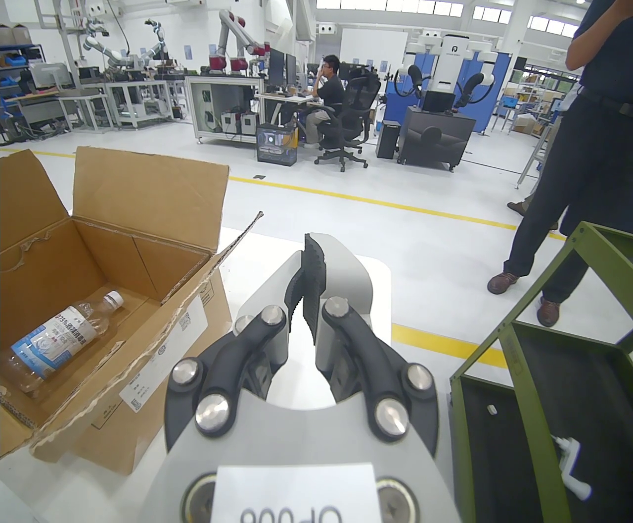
the box at (149, 198) z distance from camera ... 0.349 m
depth at the bottle at (55, 341) ... 0.313 m
depth reading for pixel (387, 55) ... 4.973 m
more distant of pixel (209, 299) / pixel (67, 219) ... pixel (67, 219)
pixel (301, 364) camera depth ... 0.375 m
